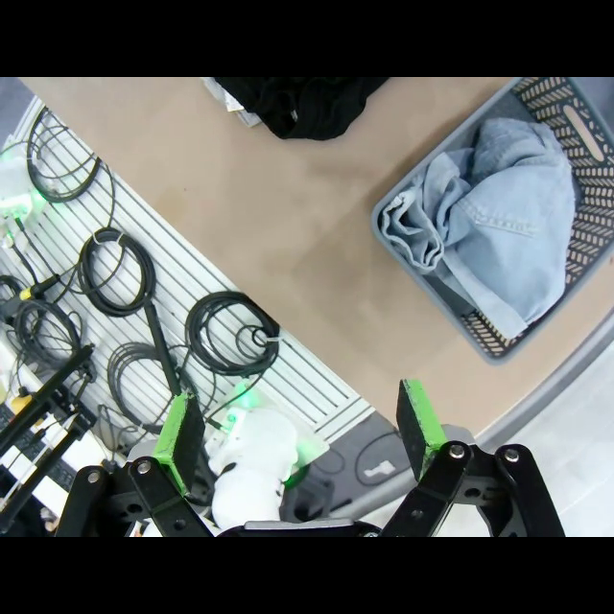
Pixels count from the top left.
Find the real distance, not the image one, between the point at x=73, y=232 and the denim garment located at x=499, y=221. 75.0 cm
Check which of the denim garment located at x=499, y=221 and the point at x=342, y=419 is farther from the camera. The point at x=342, y=419
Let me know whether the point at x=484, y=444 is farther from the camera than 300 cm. No
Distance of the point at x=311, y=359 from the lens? 65.5 cm
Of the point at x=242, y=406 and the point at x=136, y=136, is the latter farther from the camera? No
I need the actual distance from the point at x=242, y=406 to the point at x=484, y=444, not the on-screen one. 141.8 cm
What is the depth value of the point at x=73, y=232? 60.4 cm
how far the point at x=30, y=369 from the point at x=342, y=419 77.2 cm
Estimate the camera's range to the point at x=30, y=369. 67.3 cm
